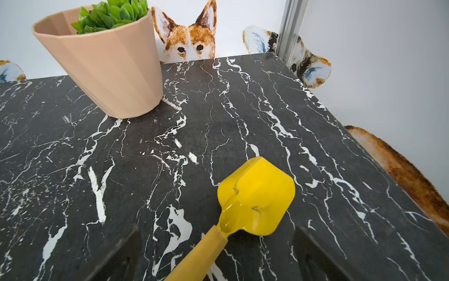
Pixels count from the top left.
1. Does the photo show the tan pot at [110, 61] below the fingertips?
No.
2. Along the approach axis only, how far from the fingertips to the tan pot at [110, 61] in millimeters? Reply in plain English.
In the pointing direction, the distance still to close between the jaws and the tan pot is 143 millimeters.
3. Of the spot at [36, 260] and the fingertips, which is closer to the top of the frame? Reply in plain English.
The fingertips are closer to the top edge than the spot at [36, 260].
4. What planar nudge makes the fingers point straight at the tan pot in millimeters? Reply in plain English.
Aligning the claw with the tan pot in the tool frame takes 130 millimeters left and 85 millimeters up.
